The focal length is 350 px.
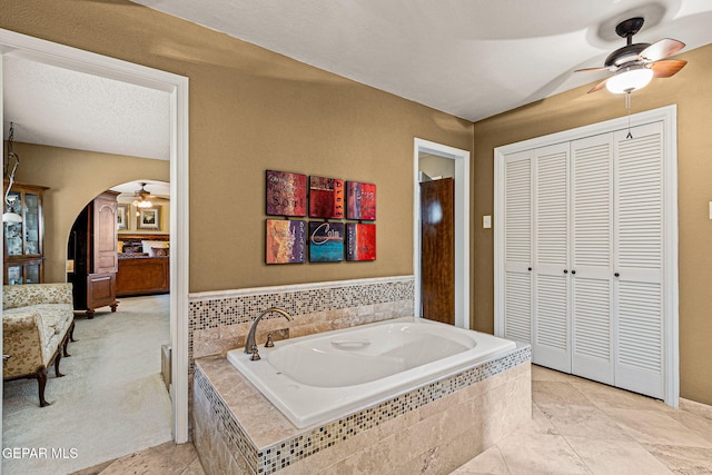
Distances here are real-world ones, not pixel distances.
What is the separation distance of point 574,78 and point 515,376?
7.72ft

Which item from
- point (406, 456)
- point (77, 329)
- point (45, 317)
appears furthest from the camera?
point (77, 329)

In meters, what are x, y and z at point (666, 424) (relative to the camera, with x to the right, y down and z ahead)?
(1.98, 1.19, 2.20)

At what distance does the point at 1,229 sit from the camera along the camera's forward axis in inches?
67.4

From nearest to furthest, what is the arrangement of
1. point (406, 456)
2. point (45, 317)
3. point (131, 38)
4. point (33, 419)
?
1. point (406, 456)
2. point (131, 38)
3. point (33, 419)
4. point (45, 317)

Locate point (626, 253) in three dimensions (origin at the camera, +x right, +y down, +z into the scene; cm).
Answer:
(207, 12, 264)

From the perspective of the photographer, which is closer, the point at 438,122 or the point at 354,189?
the point at 354,189

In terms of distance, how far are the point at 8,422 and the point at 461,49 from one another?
12.9 ft

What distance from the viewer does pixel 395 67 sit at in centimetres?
261

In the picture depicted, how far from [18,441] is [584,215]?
4274 mm

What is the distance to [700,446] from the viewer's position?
1.98 m

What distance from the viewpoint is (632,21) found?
79.4 inches

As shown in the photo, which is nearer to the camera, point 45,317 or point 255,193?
point 255,193

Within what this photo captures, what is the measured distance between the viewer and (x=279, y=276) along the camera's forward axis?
2.43 m

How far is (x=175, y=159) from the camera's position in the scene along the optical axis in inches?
80.4

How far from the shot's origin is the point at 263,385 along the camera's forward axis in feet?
5.15

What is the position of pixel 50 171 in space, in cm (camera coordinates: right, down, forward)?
(-406, -87, 460)

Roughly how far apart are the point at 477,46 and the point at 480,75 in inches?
17.0

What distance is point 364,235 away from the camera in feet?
9.48

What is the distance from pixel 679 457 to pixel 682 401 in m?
0.73

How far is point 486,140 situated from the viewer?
3.65 metres

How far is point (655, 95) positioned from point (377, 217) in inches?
87.7

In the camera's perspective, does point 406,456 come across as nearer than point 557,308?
Yes
